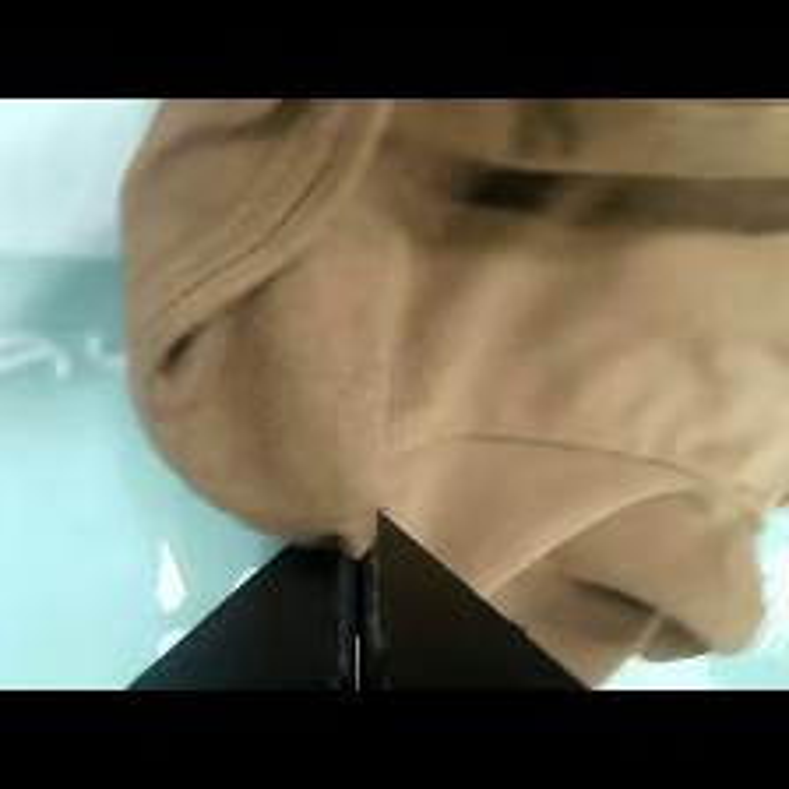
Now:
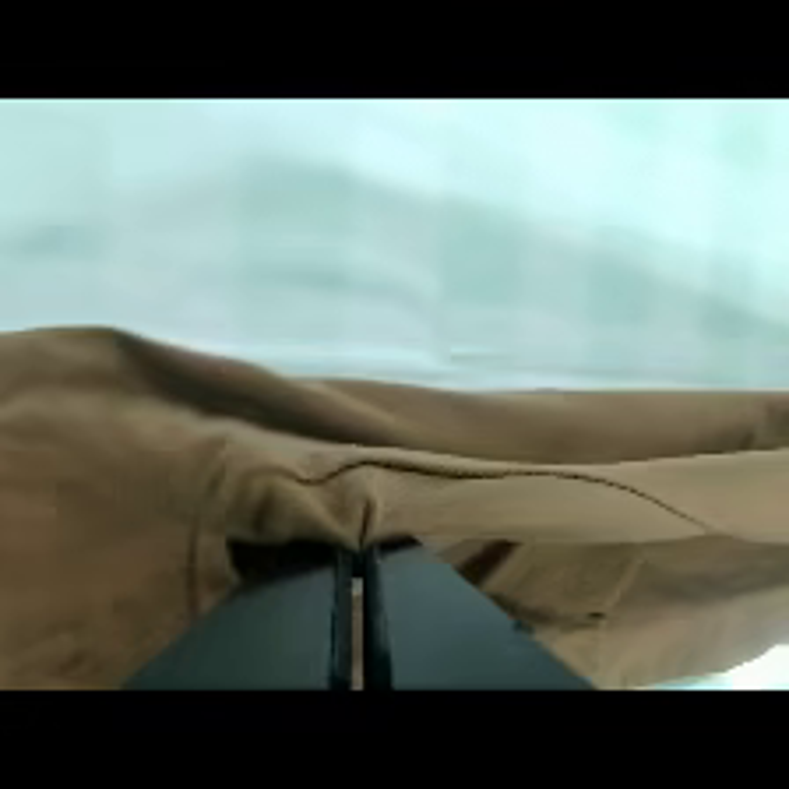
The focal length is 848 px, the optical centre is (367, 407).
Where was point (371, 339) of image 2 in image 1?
out of view
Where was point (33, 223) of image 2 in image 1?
out of view
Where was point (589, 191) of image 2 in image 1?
out of view
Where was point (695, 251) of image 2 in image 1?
out of view
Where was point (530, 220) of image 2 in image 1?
out of view
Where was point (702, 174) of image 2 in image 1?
out of view
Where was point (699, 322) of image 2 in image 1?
out of view
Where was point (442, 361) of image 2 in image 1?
out of view
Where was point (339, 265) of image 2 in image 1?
out of view
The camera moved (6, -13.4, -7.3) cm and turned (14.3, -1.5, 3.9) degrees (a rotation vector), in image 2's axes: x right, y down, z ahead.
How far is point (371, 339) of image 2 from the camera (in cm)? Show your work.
Match in image 1: out of view, so can't triangulate
Depth ≈ 28.4 cm
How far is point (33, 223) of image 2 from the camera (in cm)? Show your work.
Match in image 1: out of view, so can't triangulate
Depth ≈ 22.1 cm
